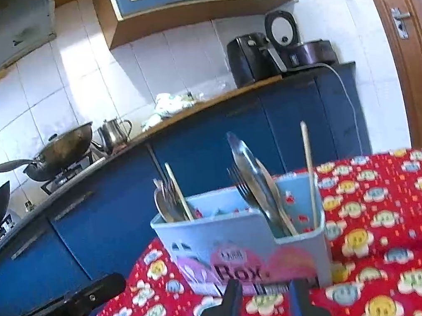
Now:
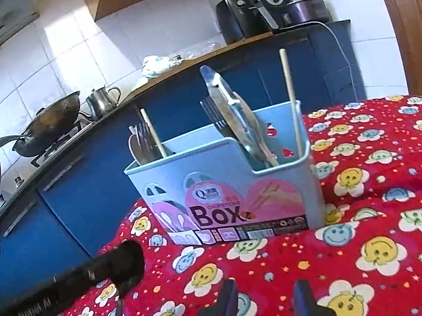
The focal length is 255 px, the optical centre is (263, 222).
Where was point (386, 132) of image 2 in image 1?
[390, 191]
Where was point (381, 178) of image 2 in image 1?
[385, 240]
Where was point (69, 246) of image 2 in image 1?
[77, 276]
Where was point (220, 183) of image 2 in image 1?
[244, 247]
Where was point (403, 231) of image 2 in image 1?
[401, 291]
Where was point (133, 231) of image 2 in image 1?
[150, 274]
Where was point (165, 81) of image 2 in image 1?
[178, 123]
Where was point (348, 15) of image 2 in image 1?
[353, 57]
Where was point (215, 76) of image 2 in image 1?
[241, 143]
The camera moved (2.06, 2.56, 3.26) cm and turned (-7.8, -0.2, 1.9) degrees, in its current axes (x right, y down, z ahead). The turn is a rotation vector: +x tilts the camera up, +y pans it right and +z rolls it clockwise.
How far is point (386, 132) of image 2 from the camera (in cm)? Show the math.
Same point in image 1: (390, 191)
Lens distortion: too large to triangulate
Depth by eye ≈ 31.3 cm
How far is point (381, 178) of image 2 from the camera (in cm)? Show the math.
Same point in image 1: (385, 240)
Lens distortion: too large to triangulate
Depth by eye ≈ 24.7 cm
